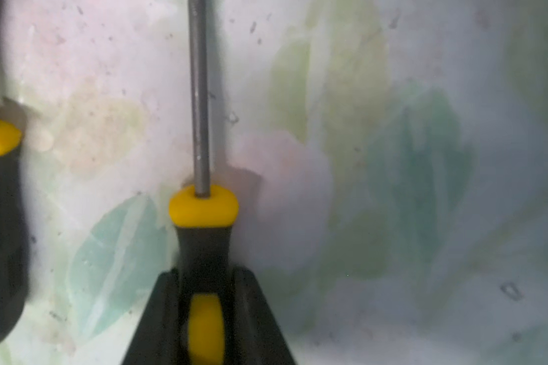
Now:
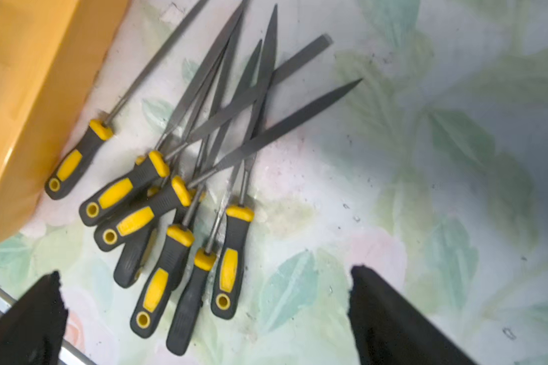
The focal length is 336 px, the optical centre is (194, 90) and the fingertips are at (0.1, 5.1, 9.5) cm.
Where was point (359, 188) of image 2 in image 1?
[234, 50]
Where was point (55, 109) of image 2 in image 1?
out of view
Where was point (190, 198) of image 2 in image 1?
out of view
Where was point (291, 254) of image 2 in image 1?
[112, 204]
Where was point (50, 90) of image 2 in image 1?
out of view
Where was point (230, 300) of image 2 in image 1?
out of view
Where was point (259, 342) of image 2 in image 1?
[80, 353]
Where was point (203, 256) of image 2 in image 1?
out of view
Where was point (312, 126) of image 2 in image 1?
out of view
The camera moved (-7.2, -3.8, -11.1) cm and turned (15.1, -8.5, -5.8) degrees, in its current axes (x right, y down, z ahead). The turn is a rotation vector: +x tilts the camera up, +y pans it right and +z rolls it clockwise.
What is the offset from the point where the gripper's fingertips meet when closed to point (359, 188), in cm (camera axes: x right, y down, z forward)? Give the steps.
Match in image 1: (234, 50)
Lens distortion: small
Corrected for the turn = (234, 50) rotated by (-15.1, 8.5, 5.8) degrees = (286, 146)
Parallax in x = 286 − 359 = -73 px
Pixels from centre = 286 − 194 = 92 px
Depth = (focal length × move right − pixels from centre × move ahead) ÷ parallax = (336 × (-7.2) − 92 × (-11.1)) ÷ (-73) = (-2419.2 − (-1021.2)) ÷ (-73) = -1398 ÷ (-73) = 19.2 cm
Right of the camera ≈ 9.4 cm
Down from the camera ≈ 5.2 cm
Offset = (right, down, depth) − fingertips = (9.4, 5.2, 19.2) − (0.1, 5.1, 9.5) = (9.3, 0.1, 9.7) cm
Between the fingers? no
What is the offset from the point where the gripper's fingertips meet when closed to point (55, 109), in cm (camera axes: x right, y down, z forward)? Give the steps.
Match in image 1: out of view, so can't triangulate
Depth by eye ≈ 19.7 cm
Right of the camera = (x − centre x) × depth ÷ focal length = (55 − 194) × 19.7 ÷ 336 = -8.1 cm
Down from the camera = (y − centre y) × depth ÷ focal length = (109 − 90) × 19.7 ÷ 336 = 1.1 cm
Offset = (right, down, depth) − fingertips = (-8.1, 1.1, 19.7) − (0.1, 5.1, 9.5) = (-8.2, -4.0, 10.2) cm
Between the fingers? no
